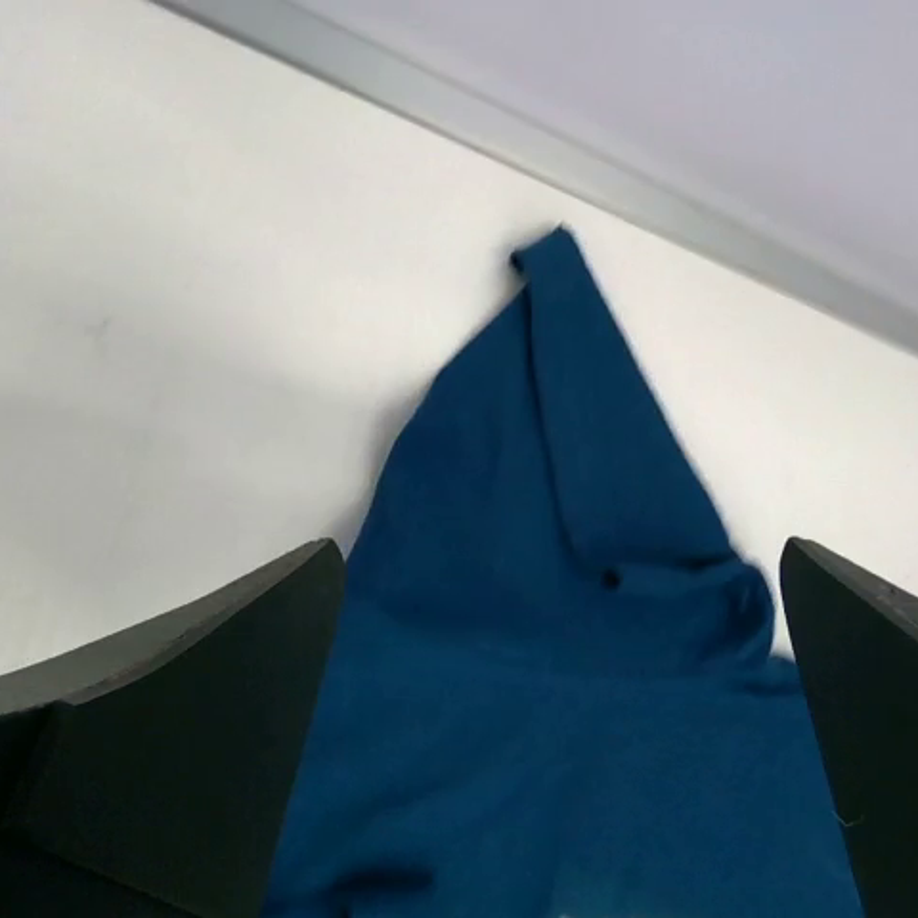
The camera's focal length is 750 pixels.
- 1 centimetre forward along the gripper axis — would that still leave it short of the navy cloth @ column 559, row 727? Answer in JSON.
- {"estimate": true}
